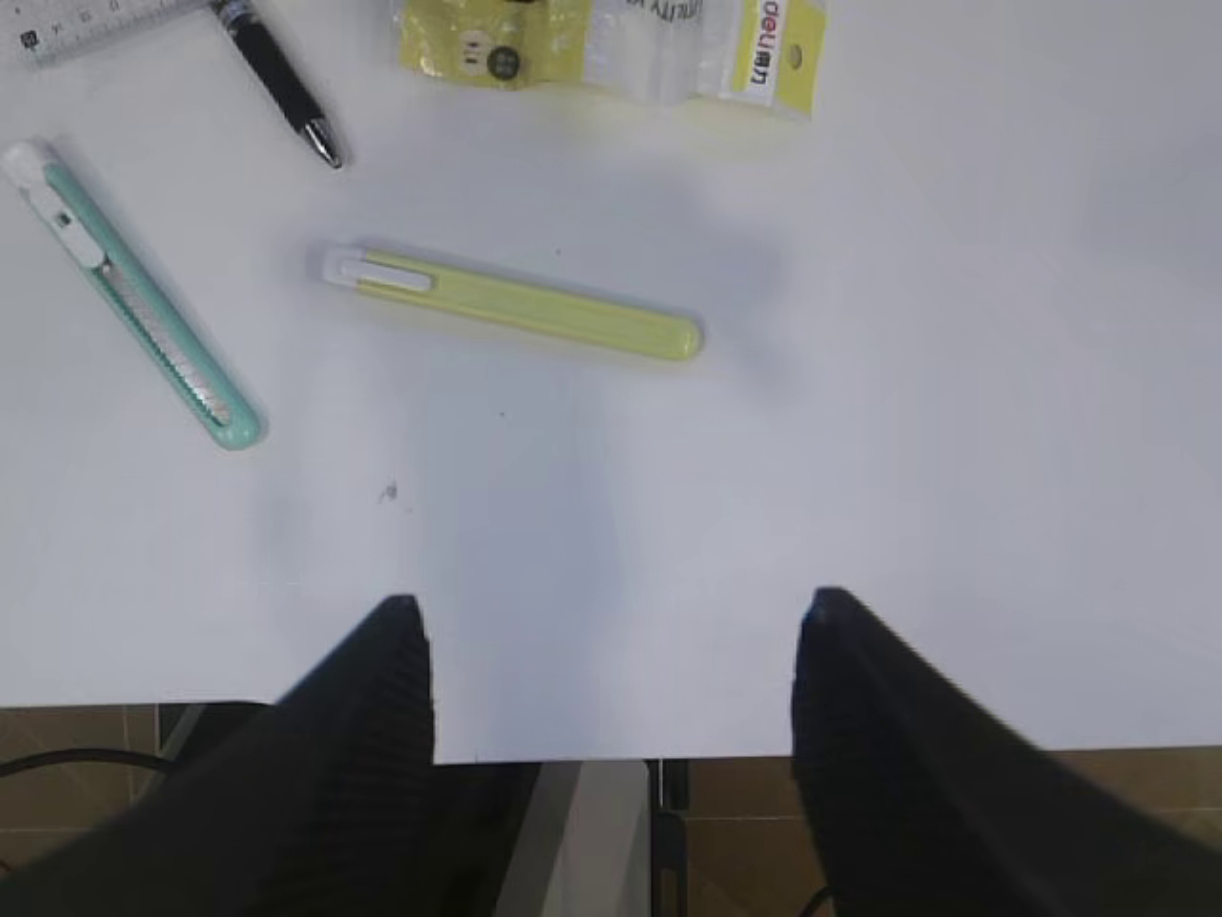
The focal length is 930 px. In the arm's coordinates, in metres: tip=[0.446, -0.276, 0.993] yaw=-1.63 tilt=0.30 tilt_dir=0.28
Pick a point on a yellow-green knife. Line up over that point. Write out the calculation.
Yellow-green knife: pixel (545, 310)
Where the gripper would land: (655, 411)
Error right in the image ≈ -0.037 m
Error up in the image ≈ 0.034 m
Image right, in the arm's axes = (cos(yaw), sin(yaw)) = (cos(-1.63), sin(-1.63)) = (-0.059, -0.998)
Image up, in the arm's axes = (-sin(yaw), cos(yaw)) = (0.998, -0.059)
Move = error right × image right + error up × image up = -0.037 × (-0.059, -0.998) + 0.034 × (0.998, -0.059) = (0.036, 0.035) m
Goal = tip + move = (0.446, -0.276) + (0.036, 0.035) = (0.482, -0.241) m
Distance to move = √(0.036² + 0.035²) = 0.050 m
Lined up already (within 0.02 m)? 0.050 ≥ 0.02, so no
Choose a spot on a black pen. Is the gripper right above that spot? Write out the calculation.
Black pen: pixel (308, 123)
Where the gripper would land: (655, 411)
Error right in the image ≈ -0.117 m
Error up in the image ≈ 0.096 m
Image right, in the arm's axes = (cos(yaw), sin(yaw)) = (cos(-1.63), sin(-1.63)) = (-0.059, -0.998)
Image up, in the arm's axes = (-sin(yaw), cos(yaw)) = (0.998, -0.059)
Move = error right × image right + error up × image up = -0.117 × (-0.059, -0.998) + 0.096 × (0.998, -0.059) = (0.103, 0.111) m
Goal = tip + move = (0.446, -0.276) + (0.103, 0.111) = (0.549, -0.165) m
Distance to move = √(0.103² + 0.111²) = 0.151 m
Lined up (within 0.02 m)? 0.151 ≥ 0.02, so no
